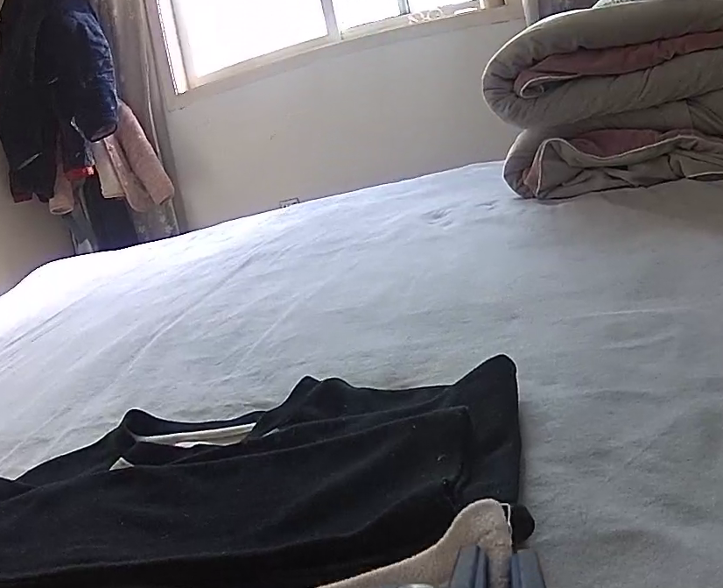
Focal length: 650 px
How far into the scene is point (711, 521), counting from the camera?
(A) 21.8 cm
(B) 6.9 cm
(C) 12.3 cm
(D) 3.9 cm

A

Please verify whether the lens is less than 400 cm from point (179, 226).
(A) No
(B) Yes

B

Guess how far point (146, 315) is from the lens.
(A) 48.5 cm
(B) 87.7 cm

B

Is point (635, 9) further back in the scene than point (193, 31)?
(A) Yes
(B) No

B

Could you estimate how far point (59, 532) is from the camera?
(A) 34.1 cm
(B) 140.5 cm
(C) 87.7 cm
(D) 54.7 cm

A

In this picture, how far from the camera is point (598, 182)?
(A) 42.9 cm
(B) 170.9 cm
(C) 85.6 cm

C

